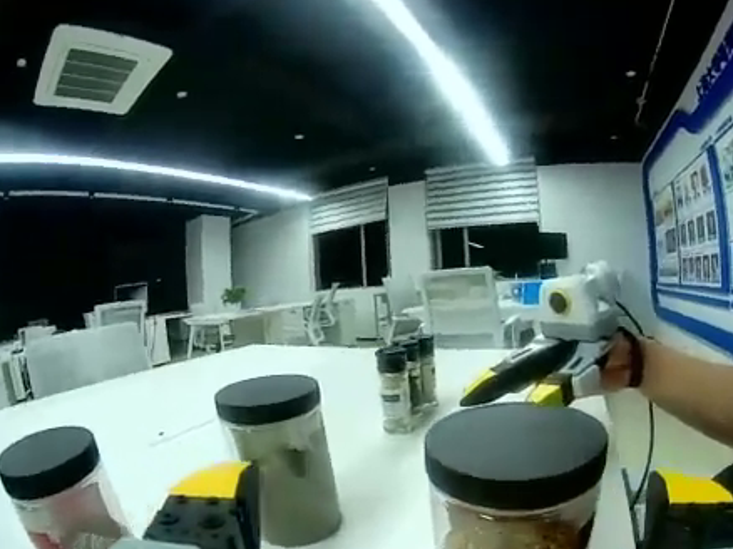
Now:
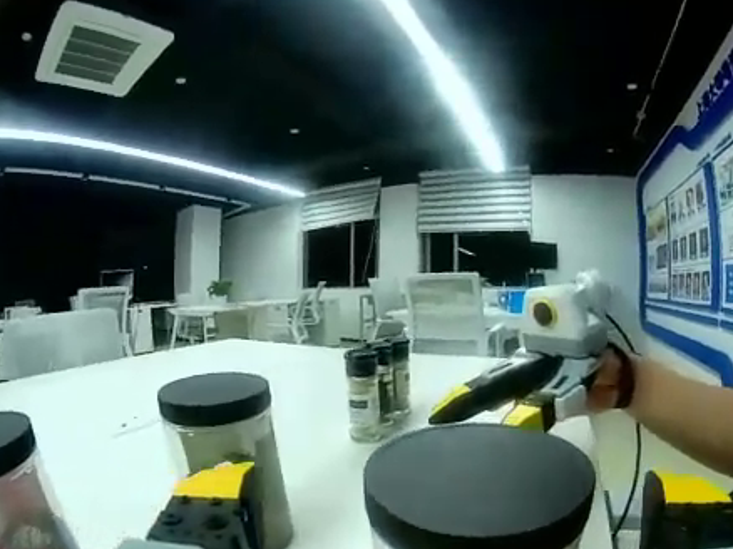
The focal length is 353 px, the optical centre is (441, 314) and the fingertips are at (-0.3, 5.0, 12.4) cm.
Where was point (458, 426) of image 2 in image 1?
[487, 406]
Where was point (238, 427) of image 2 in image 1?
[289, 424]
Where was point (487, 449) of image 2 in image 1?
[519, 419]
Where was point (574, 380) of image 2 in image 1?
[589, 361]
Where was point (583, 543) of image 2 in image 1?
[601, 499]
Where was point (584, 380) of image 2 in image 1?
[598, 361]
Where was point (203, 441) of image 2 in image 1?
[258, 438]
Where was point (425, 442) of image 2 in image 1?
[469, 417]
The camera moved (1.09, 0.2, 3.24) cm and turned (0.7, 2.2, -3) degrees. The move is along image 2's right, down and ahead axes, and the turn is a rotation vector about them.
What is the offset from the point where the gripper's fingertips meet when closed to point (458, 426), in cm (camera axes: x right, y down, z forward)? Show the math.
Match in image 1: (487, 406)
Lens distortion: too large to triangulate
Depth by eye ≈ 15.8 cm
Right of the camera ≈ 0.8 cm
Down from the camera ≈ 5.2 cm
Offset = (right, down, depth) − fingertips = (0.8, 5.2, 15.8) − (-0.3, 5.0, 12.4) = (1.1, 0.2, 3.4) cm
If I closed now, would that point be between the fingertips? no
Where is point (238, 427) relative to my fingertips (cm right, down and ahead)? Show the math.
Match in image 1: (289, 424)
Lens distortion: too large to triangulate
Depth by eye ≈ 18.0 cm
Right of the camera ≈ -12.3 cm
Down from the camera ≈ 6.8 cm
Offset = (right, down, depth) − fingertips = (-12.3, 6.8, 18.0) − (-0.3, 5.0, 12.4) = (-12.0, 1.8, 5.6) cm
If I closed now, would that point be between the fingertips? no
